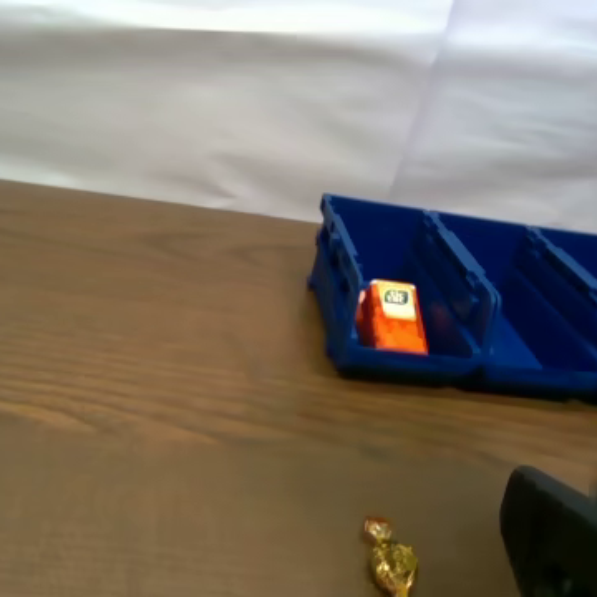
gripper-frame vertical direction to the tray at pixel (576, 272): Down.
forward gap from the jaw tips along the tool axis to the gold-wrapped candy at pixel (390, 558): 4.4 in.
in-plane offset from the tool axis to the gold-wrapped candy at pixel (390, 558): Right by 2.8 in; down by 6.1 in.
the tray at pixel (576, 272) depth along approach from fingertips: 12.9 in.
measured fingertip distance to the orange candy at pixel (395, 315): 12.6 in.
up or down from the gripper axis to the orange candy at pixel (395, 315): Down.
